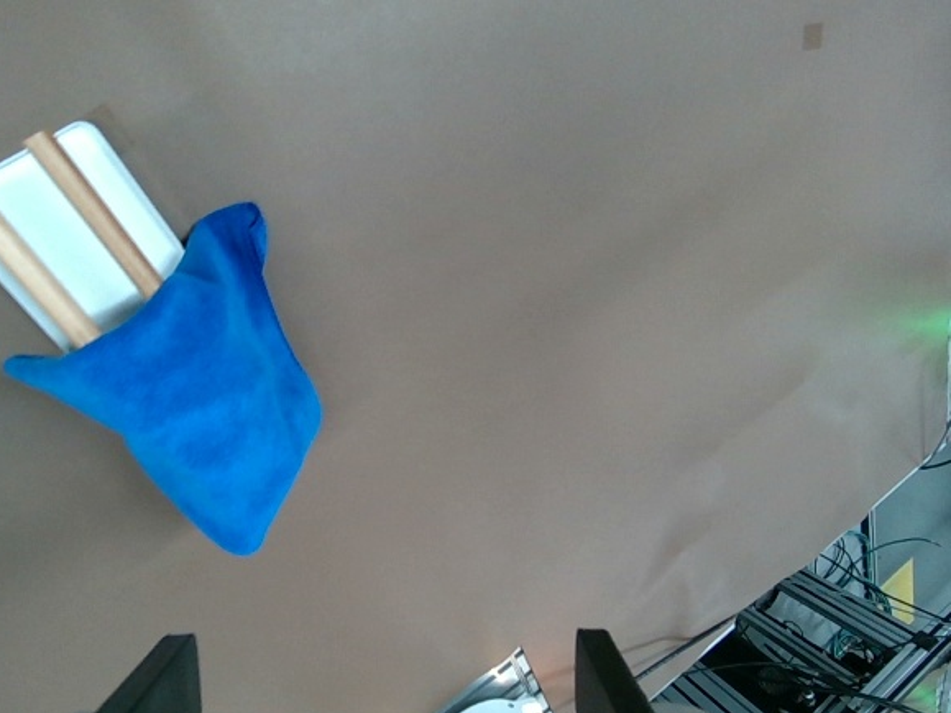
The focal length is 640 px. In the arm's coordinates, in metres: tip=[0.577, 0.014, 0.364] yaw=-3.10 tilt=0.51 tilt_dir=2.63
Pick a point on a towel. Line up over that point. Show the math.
Towel: at (196, 404)
Spot straight below the gripper: (229, 380)
Error right in the image: about -0.021 m
Error up in the image: about -0.007 m
Image right, in the arm's axes = (cos(yaw), sin(yaw)) = (cos(-3.10), sin(-3.10)) = (-0.999, -0.042)
Image up, in the arm's axes = (-sin(yaw), cos(yaw)) = (0.042, -0.999)
Move = error right * image right + error up * image up = -0.021 * (-0.999, -0.042) + (-0.007) * (0.042, -0.999) = (0.021, 0.008) m
Goal = tip + move = (0.577, 0.014) + (0.021, 0.008) = (0.598, 0.022) m
Distance to move = sqrt(0.021^2 + 0.008^2) = 0.022 m
Lined up before the move (within 0.02 m)? 0.022 >= 0.02, so no
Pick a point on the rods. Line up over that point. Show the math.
Rods: at (7, 247)
Spot straight below the gripper: (229, 380)
Error right in the image: about -0.094 m
Error up in the image: about 0.084 m
Image right, in the arm's axes = (cos(yaw), sin(yaw)) = (cos(-3.10), sin(-3.10)) = (-0.999, -0.042)
Image up, in the arm's axes = (-sin(yaw), cos(yaw)) = (0.042, -0.999)
Move = error right * image right + error up * image up = -0.094 * (-0.999, -0.042) + 0.084 * (0.042, -0.999) = (0.097, -0.080) m
Goal = tip + move = (0.577, 0.014) + (0.097, -0.080) = (0.674, -0.066) m
Distance to move = sqrt(0.097^2 + (-0.080)^2) = 0.126 m
Lined up before the move (within 0.02 m)? 0.126 >= 0.02, so no
